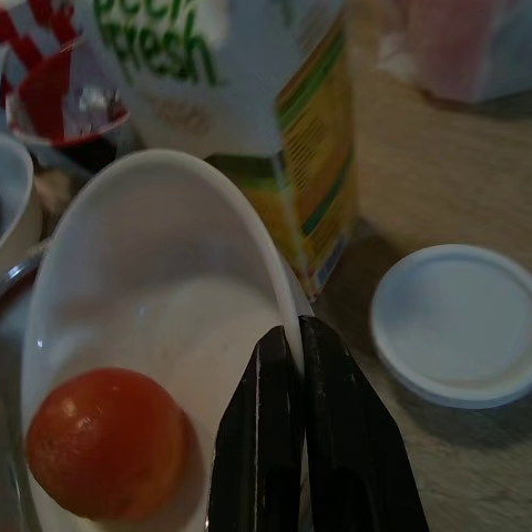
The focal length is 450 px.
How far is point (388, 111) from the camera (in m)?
0.296
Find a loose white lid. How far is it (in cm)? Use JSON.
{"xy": [464, 325], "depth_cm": 18.5}
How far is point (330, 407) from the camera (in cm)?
7.4
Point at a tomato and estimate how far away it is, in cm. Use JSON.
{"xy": [106, 443], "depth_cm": 13.8}
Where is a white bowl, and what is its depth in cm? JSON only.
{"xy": [145, 254], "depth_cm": 16.9}
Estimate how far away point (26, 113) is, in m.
0.315
